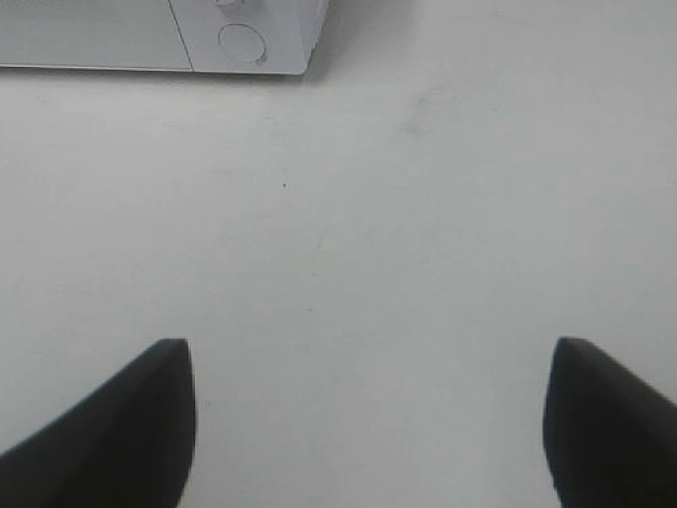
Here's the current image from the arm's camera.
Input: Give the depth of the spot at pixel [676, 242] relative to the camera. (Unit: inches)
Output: 15.6 in.
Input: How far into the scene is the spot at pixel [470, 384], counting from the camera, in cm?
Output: 35.7 cm.
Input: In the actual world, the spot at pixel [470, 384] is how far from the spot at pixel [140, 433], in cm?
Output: 28.1 cm.
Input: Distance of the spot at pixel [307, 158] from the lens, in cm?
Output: 47.3 cm.
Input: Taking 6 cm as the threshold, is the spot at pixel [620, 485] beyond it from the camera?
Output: Yes.
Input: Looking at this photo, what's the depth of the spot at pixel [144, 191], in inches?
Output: 18.5 in.
